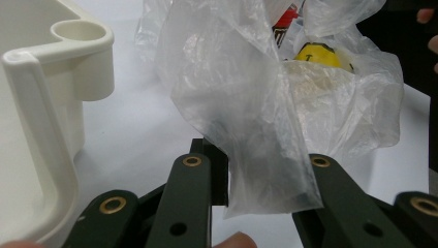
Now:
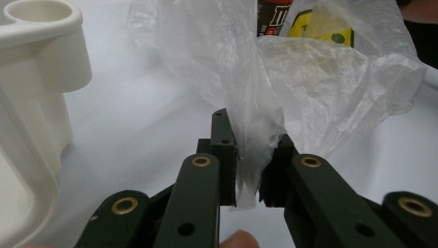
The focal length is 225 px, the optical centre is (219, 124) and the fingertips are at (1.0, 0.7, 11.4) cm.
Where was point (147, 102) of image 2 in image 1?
[151, 113]
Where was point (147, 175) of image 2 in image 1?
[153, 181]
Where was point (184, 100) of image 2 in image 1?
[186, 112]
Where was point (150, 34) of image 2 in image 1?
[154, 52]
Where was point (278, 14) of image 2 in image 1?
[276, 37]
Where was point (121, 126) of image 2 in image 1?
[128, 135]
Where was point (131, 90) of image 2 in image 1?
[137, 101]
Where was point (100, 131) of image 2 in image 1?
[109, 139]
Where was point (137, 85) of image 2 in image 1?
[142, 97]
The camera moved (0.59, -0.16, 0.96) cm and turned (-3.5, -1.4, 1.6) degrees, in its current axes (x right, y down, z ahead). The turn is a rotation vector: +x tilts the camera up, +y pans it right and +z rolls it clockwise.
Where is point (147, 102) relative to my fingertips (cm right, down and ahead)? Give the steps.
Same point in image 1: (151, 113)
Lens distortion: small
Without the rotation = (151, 113) rotated by (3.5, 1.4, -1.6) degrees = (156, 101)
Disparity in x = 156 - 147 = 9 px, too small to triangulate
Estimated depth ≈ 16.5 cm
Right of the camera = (x - centre x) · depth / focal length = (147 - 219) · 16.5 / 225 = -5.3 cm
Down from the camera = (y - centre y) · depth / focal length = (102 - 124) · 16.5 / 225 = -1.6 cm
From the fingertips = (right, down, depth) - fingertips = (-5.3, -1.6, 16.5) - (1.0, 0.7, 11.4) = (-6.3, -2.3, 5.1) cm
Would the fingertips close on that exact spot? no
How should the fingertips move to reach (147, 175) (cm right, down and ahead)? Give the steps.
Same point in image 1: (153, 181)
Lens distortion: small
Without the rotation = (153, 181) rotated by (3.5, 1.4, -1.6) degrees = (161, 168)
Disparity in x = 161 - 147 = 14 px
Pixels from centre = 161 - 219 = -58 px
Depth = (focal length · move right - pixels from centre · move ahead) / disparity = (225 · 0.59 - (-58) · 0.96) / 14 = (132.75 - (-55.68)) / 14 = 188.43 / 14 = 13.5 cm
Right of the camera = (x - centre x) · depth / focal length = (147 - 219) · 13.5 / 225 = -4.3 cm
Down from the camera = (y - centre y) · depth / focal length = (175 - 124) · 13.5 / 225 = 3.1 cm
From the fingertips = (right, down, depth) - fingertips = (-4.3, 3.1, 13.5) - (1.0, 0.7, 11.4) = (-5.3, 2.4, 2.1) cm
Would the fingertips close on that exact spot? no
